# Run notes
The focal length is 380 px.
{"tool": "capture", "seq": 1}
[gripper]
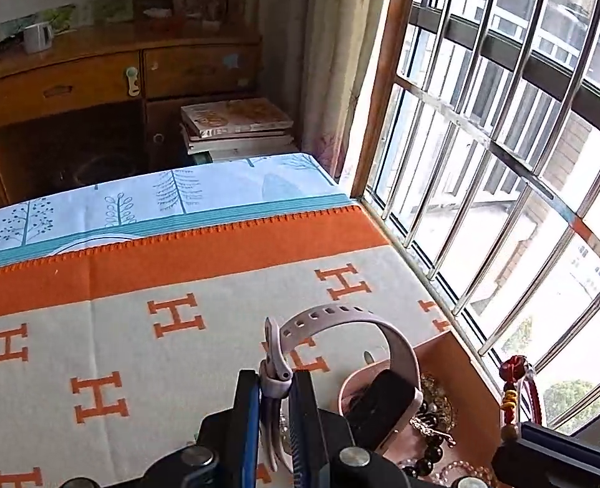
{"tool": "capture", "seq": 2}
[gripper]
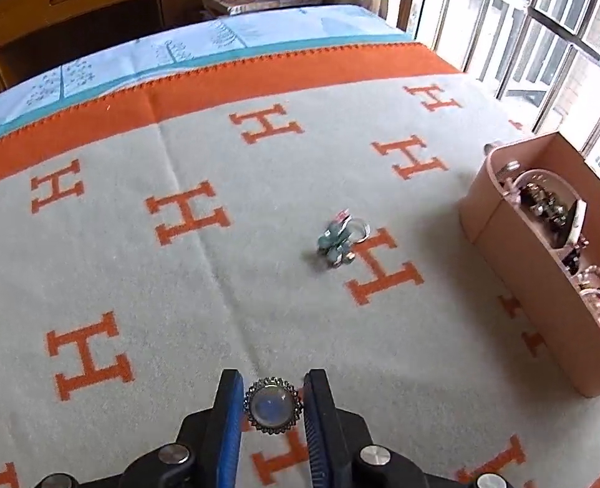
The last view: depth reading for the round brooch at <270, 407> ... 0.118 m
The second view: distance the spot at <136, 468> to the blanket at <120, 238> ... 0.188 m
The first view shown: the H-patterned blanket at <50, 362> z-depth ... 0.276 m
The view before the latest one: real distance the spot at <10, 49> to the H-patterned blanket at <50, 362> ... 1.293 m
